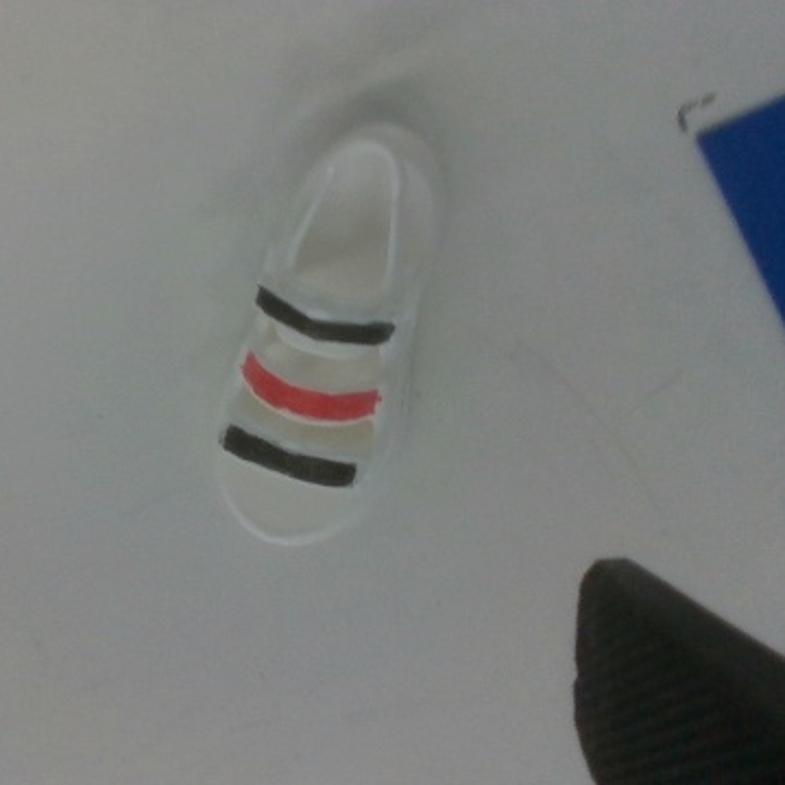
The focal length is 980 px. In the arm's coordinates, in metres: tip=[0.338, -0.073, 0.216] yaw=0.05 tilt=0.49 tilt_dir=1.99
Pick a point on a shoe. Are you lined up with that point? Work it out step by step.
Shoe: at (330, 349)
Going straight down, the gripper lands at: (392, 525)
Offset right in the picture ≈ -0.011 m
Offset up in the picture ≈ 0.051 m
Picture right, in the arm's axes = (cos(yaw), sin(yaw)) = (cos(0.05), sin(0.05)) = (0.999, 0.050)
Picture up, in the arm's axes = (-sin(yaw), cos(yaw)) = (-0.050, 0.999)
Move = offset right * picture right + offset up * picture up = -0.011 * (0.999, 0.050) + 0.051 * (-0.050, 0.999) = (-0.014, 0.050) m
New position = tip + move = (0.338, -0.073) + (-0.014, 0.050) = (0.324, -0.023) m
Distance to move = sqrt((-0.014)^2 + 0.050^2) = 0.052 m
Lined up (within 0.02 m)? 0.052 >= 0.02, so no
